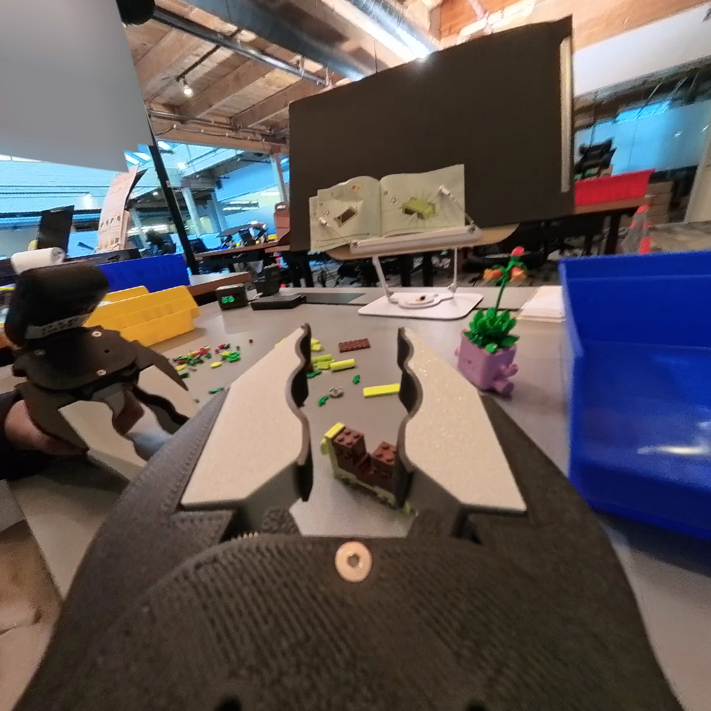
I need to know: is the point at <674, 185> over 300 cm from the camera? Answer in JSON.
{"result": true}
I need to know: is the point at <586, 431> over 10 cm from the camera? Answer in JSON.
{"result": true}
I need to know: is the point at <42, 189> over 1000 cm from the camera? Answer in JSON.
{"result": false}
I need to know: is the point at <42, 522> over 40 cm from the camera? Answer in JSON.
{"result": false}
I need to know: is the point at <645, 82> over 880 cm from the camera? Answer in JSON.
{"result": false}
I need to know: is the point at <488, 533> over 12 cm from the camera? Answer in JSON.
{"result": false}
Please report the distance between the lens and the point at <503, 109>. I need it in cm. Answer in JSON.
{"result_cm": 44.0}
